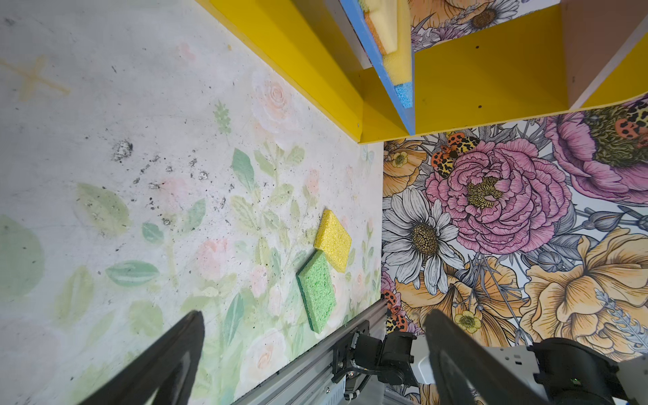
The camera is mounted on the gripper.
Are both of these false from the camera's view: 'the blue sponge at pixel (403, 89) is left of the gripper' and 'the gripper is right of the blue sponge at pixel (403, 89)'? Return JSON.
Answer:
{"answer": "yes"}
A gripper heading camera-left to come level with the blue sponge at pixel (403, 89) halts here. Which error is this, overshot or stopped short? Return JSON.
Answer:
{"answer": "overshot"}
When handing tools across in bottom-to-top image order, which of the green sponge at pixel (314, 276) or the blue sponge at pixel (403, 89) passes over first? Return JSON.
Answer:
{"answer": "the green sponge"}
